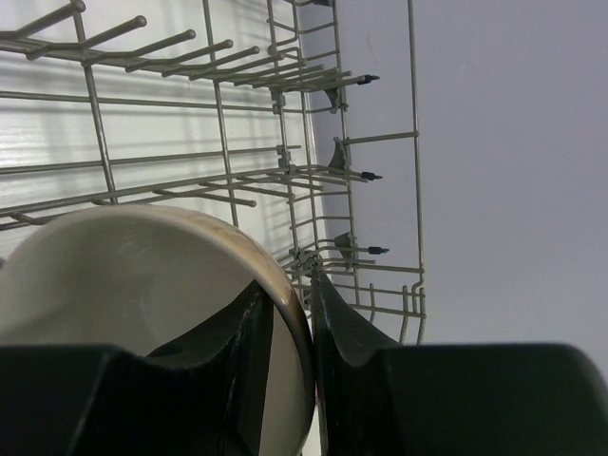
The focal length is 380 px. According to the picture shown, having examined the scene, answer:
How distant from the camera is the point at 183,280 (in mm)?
170

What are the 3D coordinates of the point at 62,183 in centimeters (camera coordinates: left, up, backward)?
(15.7, 3.0, -24.0)

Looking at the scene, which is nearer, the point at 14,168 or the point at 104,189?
the point at 14,168

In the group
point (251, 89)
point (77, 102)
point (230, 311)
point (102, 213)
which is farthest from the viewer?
point (251, 89)

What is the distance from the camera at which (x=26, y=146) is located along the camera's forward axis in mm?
223

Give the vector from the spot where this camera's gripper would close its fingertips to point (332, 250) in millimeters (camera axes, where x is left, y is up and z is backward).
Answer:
(-39, -6, -342)

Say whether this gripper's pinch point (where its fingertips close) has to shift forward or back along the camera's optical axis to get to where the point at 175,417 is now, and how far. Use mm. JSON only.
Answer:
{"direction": "back", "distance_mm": 98}

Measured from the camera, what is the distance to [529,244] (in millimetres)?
457

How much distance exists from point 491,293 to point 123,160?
1.506 ft

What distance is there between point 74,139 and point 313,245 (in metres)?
0.30

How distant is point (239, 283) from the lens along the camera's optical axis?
0.16 metres

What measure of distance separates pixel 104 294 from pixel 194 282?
0.04m

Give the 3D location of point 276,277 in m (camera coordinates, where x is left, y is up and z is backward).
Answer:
(0.009, -0.015, -0.123)

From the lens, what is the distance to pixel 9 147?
0.709 feet

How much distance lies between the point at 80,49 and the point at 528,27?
441 mm

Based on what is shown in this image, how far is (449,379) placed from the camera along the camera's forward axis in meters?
0.03

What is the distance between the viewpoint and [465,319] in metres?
0.52

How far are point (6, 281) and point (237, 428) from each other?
9.9cm

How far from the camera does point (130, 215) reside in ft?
0.40

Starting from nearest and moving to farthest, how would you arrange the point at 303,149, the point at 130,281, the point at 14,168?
1. the point at 130,281
2. the point at 14,168
3. the point at 303,149

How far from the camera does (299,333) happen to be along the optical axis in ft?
0.39

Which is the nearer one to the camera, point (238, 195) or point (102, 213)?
point (102, 213)

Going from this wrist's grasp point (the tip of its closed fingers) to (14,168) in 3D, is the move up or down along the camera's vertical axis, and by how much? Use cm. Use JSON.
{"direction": "up", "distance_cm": 5.5}

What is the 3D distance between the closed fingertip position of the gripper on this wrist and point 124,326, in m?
0.08

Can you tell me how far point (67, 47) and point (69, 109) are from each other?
0.04m

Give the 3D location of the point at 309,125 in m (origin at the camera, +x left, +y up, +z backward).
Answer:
(-0.004, 0.126, -0.452)

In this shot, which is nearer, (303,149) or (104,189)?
(104,189)
